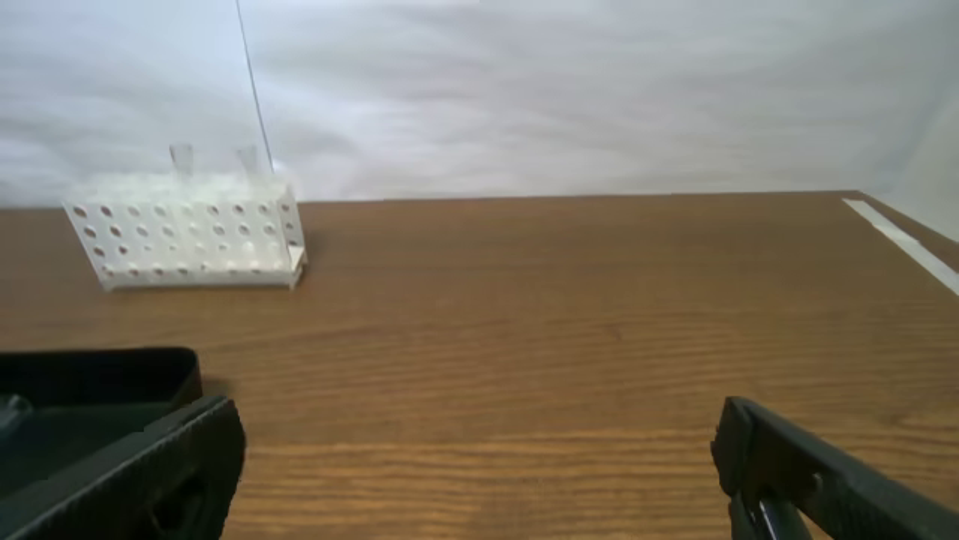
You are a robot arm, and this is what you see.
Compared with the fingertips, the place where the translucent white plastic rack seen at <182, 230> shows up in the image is higher.
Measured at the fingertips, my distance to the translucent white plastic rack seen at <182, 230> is 16.7 inches.
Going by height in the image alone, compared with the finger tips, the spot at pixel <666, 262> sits higher.
